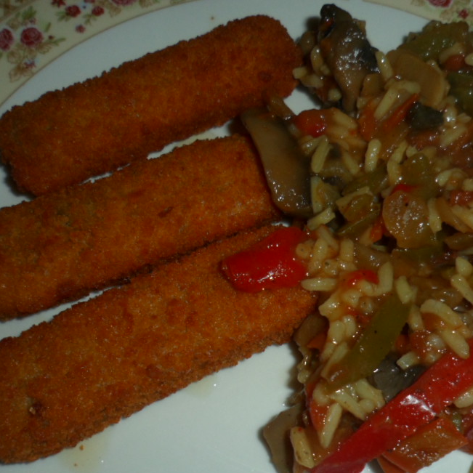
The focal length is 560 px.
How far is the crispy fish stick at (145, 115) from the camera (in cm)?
17.5
